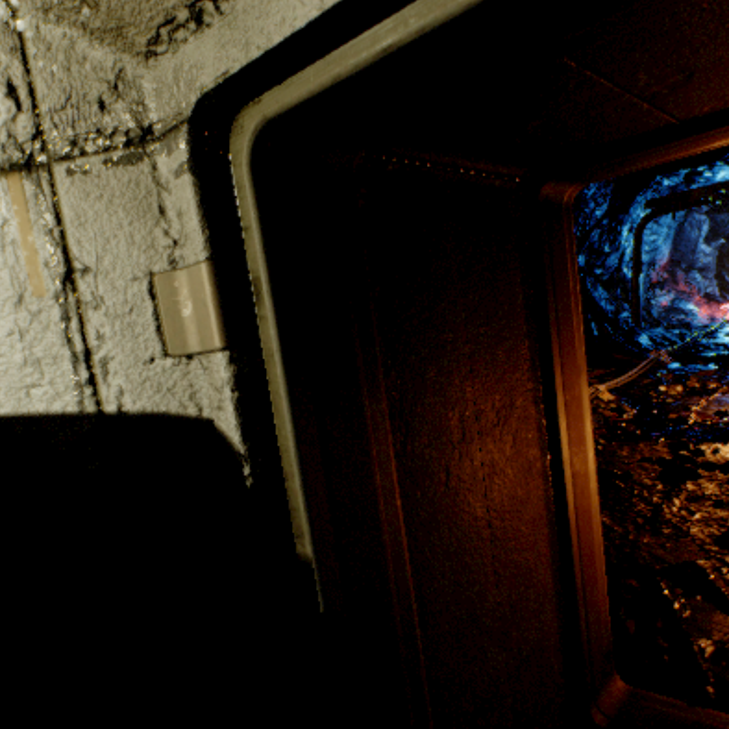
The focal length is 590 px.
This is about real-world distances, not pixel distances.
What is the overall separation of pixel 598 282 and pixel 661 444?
9841 millimetres

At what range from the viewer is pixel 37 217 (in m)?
1.32

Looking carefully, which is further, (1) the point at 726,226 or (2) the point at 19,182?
(1) the point at 726,226

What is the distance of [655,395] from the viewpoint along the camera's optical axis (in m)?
9.84

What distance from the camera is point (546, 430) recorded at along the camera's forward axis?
2.49 m

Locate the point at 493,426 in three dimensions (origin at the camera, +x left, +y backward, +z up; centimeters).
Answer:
(-46, -215, -24)

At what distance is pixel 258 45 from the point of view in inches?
42.6

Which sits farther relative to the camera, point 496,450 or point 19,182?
point 496,450

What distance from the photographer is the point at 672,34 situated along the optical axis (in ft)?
4.36

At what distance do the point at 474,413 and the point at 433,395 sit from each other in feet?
0.83

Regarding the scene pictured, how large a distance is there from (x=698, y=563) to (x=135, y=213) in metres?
3.93

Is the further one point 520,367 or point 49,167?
point 520,367

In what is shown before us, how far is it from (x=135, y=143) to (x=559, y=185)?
1.74m

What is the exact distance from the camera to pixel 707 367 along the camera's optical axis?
11.5 metres

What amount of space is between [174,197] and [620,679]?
114 inches

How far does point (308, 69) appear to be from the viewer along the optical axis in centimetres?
116

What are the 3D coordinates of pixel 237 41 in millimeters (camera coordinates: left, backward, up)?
(231, -1113, 570)

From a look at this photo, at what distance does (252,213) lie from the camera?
4.31ft

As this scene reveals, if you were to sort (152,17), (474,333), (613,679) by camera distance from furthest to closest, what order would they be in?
(613,679) → (474,333) → (152,17)

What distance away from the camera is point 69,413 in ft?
4.42

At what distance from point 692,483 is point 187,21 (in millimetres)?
5465

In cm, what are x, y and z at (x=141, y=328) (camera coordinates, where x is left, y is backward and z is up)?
(51, -133, 7)

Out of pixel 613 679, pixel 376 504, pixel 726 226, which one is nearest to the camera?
pixel 376 504
